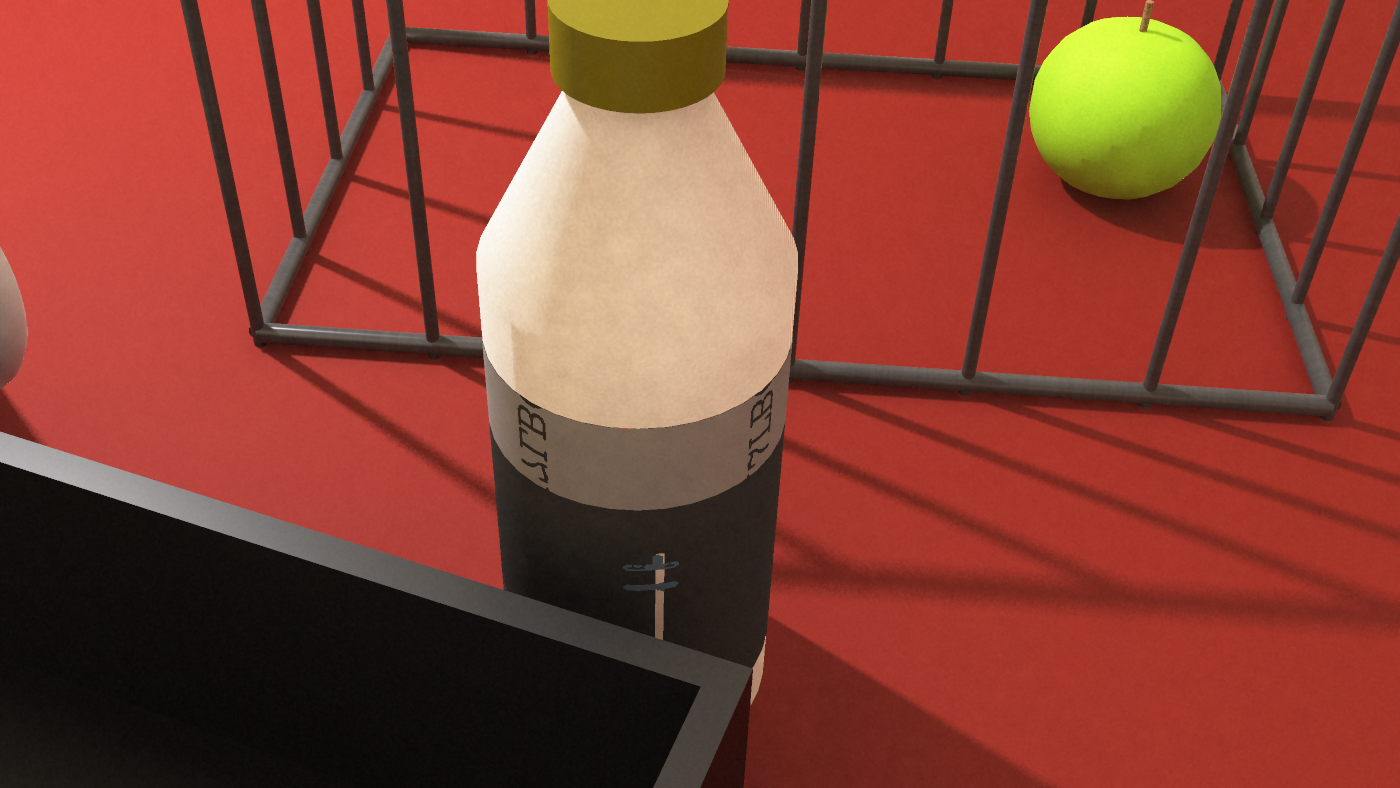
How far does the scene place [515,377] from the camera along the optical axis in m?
0.278

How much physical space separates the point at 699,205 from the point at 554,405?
0.046 metres

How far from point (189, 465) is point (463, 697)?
152 mm

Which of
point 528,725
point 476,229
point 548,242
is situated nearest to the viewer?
point 548,242

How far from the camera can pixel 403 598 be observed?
28.0 cm

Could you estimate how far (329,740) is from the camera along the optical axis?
0.323 metres

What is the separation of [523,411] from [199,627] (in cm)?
8.9

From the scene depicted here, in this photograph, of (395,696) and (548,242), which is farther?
(395,696)

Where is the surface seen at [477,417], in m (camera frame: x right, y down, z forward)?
(-0.063, 0.007, 0.426)

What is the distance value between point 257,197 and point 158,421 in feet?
0.364

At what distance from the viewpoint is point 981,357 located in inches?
17.79

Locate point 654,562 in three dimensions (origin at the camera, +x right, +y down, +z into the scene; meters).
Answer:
(-0.009, 0.033, 0.297)

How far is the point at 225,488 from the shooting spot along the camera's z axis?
402 millimetres

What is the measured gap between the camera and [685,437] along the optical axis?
277 mm

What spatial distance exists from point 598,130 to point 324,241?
0.255 metres

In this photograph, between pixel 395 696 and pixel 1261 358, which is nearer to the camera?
pixel 395 696

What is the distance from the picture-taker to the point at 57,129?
0.532 meters

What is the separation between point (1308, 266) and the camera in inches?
17.94

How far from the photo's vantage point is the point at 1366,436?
1.411 ft

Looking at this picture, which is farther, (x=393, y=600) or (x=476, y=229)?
(x=476, y=229)

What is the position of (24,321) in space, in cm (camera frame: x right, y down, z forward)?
(-16.8, -1.8, 37.5)

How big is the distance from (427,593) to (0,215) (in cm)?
29.4

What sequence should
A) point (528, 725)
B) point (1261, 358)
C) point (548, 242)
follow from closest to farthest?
point (548, 242)
point (528, 725)
point (1261, 358)
